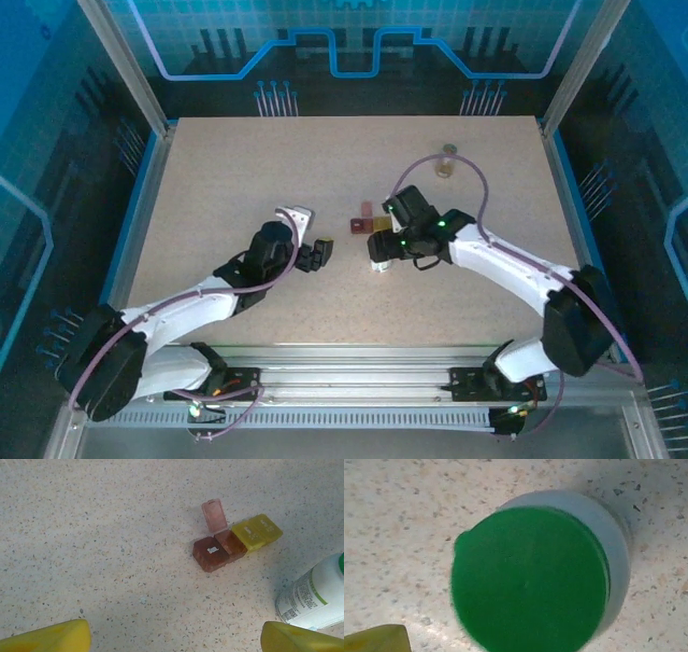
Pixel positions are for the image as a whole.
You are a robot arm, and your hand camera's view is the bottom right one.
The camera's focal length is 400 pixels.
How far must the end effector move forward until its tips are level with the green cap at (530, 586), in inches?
0.3 inches.
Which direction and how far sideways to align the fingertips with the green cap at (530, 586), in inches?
0.2 inches to the left.
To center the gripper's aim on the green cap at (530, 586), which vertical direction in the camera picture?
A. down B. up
B
